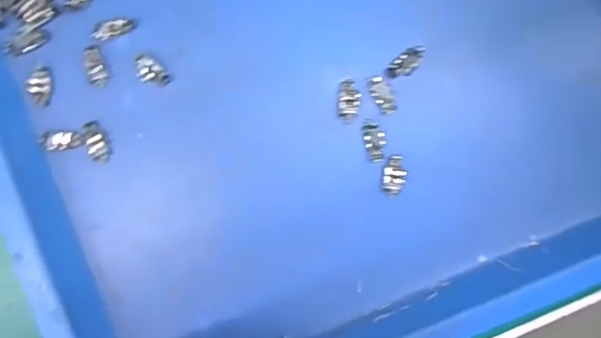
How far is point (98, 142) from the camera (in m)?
0.355
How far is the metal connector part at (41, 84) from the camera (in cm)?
35.6
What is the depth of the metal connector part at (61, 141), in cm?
35.4
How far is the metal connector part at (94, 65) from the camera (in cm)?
35.7
